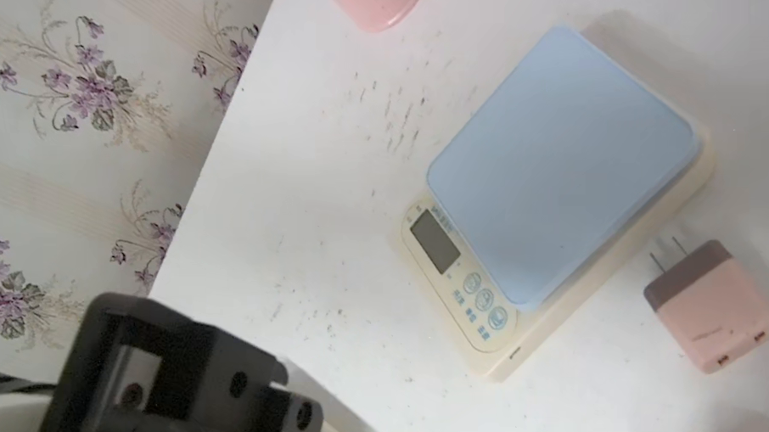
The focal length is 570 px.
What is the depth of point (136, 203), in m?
0.669
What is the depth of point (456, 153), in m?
0.370
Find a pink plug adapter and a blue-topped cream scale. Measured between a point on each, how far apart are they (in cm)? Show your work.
Pink plug adapter: at (704, 297), depth ≈ 26.3 cm
Blue-topped cream scale: at (575, 163), depth ≈ 31.5 cm
Difference in the image plane ≈ 8.1 cm
Depth difference = 31.5 − 26.3 = 5.2 cm
Straight-line distance = √(difference in the image plane² + depth difference²) = √(8.1² + 5.2²) = 9.6 cm
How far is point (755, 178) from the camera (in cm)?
28.9
